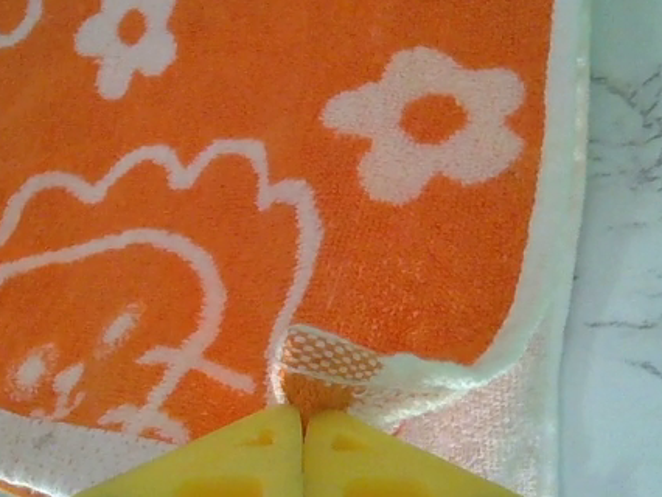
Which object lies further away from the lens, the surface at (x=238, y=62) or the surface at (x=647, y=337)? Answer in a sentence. Of the surface at (x=238, y=62) and the surface at (x=647, y=337), the one with the larger depth is the surface at (x=238, y=62).
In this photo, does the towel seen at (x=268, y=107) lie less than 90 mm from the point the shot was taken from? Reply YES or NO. NO
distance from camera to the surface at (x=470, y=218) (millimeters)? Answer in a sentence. The camera is separated from the surface at (x=470, y=218) by 160 mm.
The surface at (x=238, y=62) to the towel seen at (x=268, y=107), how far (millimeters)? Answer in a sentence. The surface at (x=238, y=62) and the towel seen at (x=268, y=107) are 21 mm apart.
